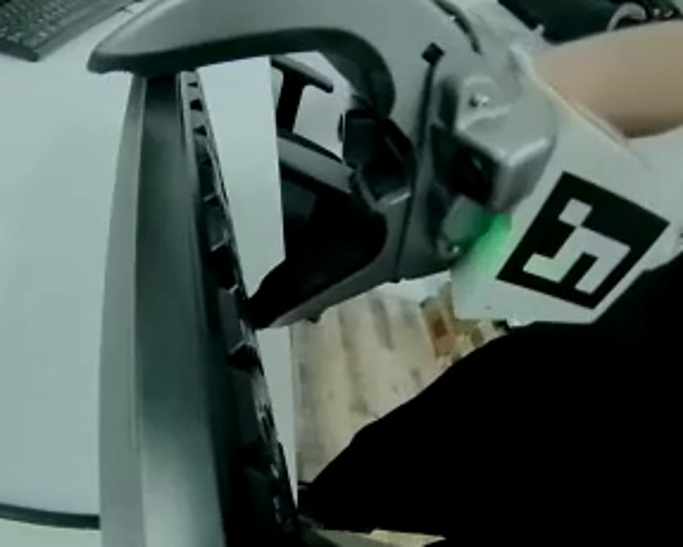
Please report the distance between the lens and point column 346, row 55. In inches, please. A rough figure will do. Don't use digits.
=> four inches
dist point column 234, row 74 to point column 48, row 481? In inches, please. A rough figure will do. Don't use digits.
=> twenty-two inches
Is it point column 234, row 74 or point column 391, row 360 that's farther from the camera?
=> point column 391, row 360
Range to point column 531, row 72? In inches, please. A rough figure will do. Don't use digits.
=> four inches
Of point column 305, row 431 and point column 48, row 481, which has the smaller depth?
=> point column 48, row 481
